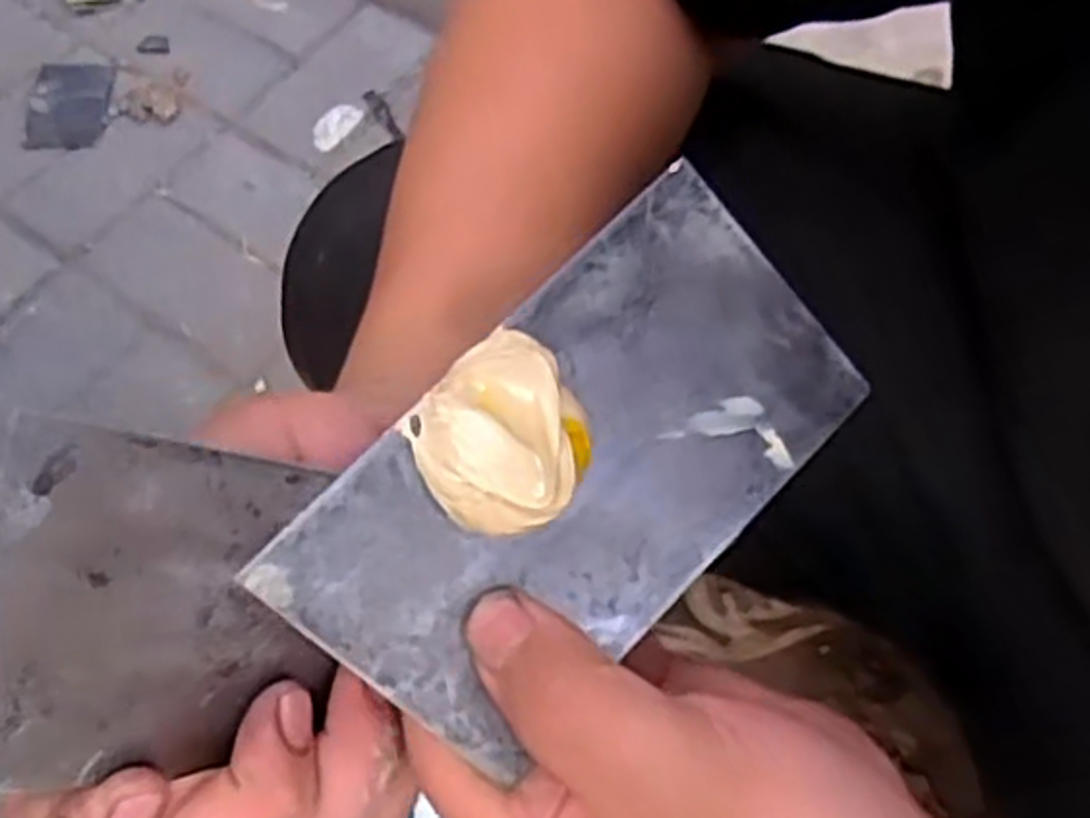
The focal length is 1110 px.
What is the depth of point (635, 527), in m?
0.236
